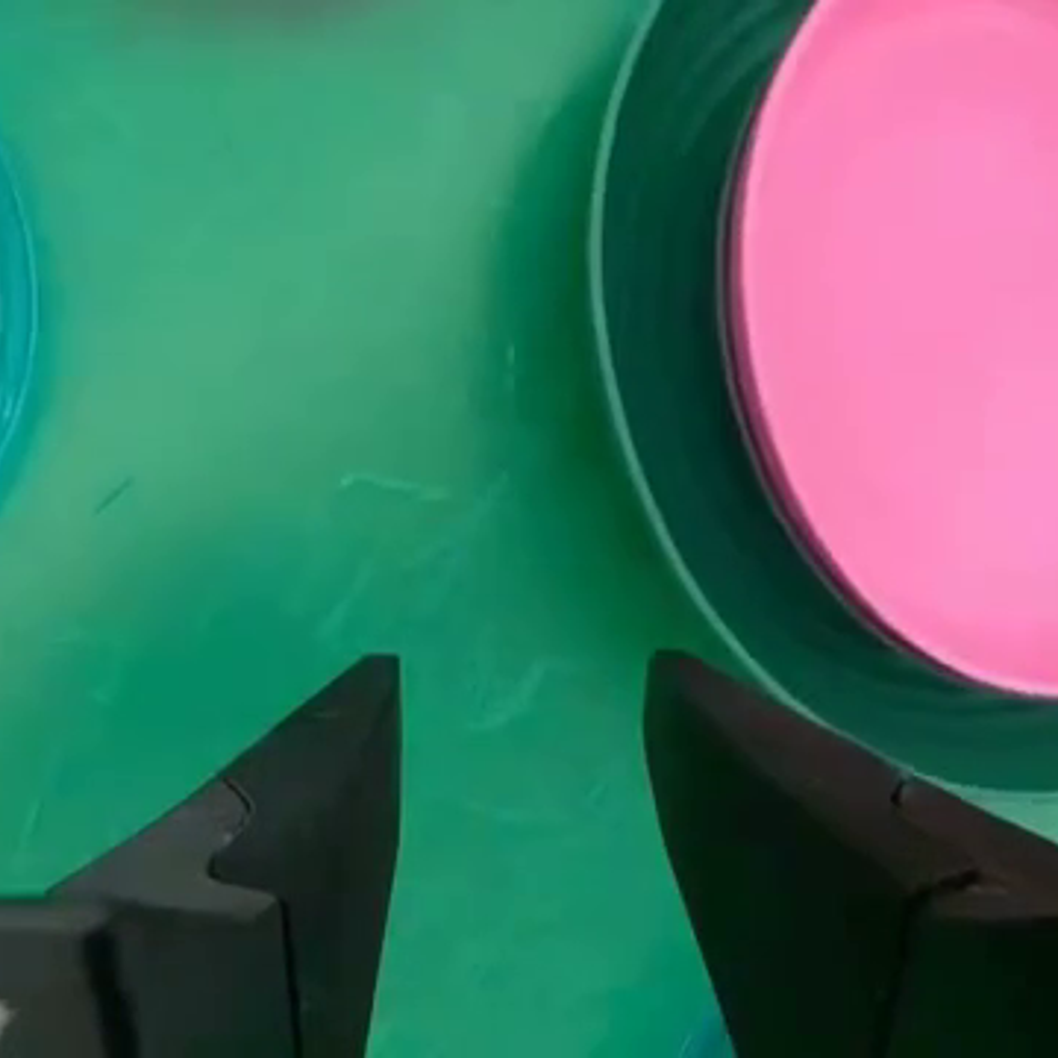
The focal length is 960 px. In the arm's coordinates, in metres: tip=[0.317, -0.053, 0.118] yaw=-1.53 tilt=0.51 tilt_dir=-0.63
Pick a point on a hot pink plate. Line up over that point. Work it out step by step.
Hot pink plate: at (1038, 292)
Spot straight below the gripper: (294, 637)
Error right in the image ≈ 0.203 m
Error up in the image ≈ 0.096 m
Image right, in the arm's axes = (cos(yaw), sin(yaw)) = (cos(-1.53), sin(-1.53)) = (0.041, -0.999)
Image up, in the arm's axes = (-sin(yaw), cos(yaw)) = (0.999, 0.041)
Move = error right × image right + error up × image up = 0.203 × (0.041, -0.999) + 0.096 × (0.999, 0.041) = (0.104, -0.199) m
New position = tip + move = (0.317, -0.053) + (0.104, -0.199) = (0.421, -0.252) m
Distance to move = √(0.104² + (-0.199)²) = 0.225 m
Lined up before moving (within 0.02 m)? 0.225 ≥ 0.02, so no
